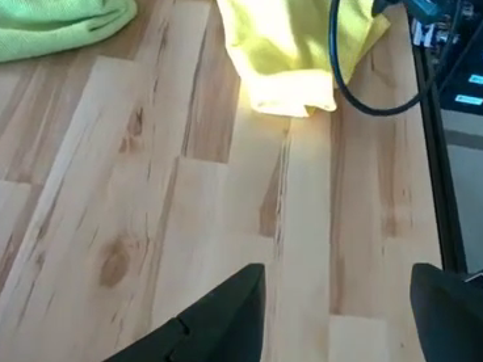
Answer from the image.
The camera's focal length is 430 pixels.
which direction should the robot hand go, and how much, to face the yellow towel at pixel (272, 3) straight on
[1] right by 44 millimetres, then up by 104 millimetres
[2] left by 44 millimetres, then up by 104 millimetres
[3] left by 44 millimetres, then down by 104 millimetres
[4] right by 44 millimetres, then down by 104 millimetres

2

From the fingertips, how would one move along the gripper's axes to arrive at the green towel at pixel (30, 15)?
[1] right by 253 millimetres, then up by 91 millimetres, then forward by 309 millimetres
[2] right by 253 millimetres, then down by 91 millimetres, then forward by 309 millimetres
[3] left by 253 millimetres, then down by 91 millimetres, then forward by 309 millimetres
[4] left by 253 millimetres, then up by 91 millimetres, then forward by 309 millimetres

4

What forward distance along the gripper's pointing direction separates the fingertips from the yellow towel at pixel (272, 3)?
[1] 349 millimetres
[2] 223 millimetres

1

